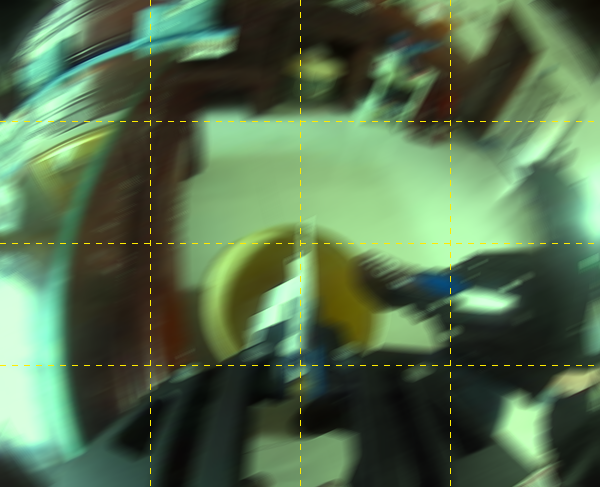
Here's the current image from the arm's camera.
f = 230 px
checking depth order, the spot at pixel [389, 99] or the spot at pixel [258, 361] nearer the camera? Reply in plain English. The spot at pixel [258, 361], it seems.
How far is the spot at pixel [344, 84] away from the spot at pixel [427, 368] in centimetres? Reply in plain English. Close to 154.4 cm.
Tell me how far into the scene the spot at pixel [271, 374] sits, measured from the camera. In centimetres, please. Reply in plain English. Around 7.1 cm.
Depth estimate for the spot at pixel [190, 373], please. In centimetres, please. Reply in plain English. Approximately 6.4 cm.
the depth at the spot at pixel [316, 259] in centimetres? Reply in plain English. Roughly 46.3 cm.
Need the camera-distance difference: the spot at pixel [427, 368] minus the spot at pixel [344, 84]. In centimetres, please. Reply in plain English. Something like -108.1 cm.
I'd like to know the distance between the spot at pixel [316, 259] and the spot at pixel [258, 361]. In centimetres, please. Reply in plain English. Roughly 39.3 cm.
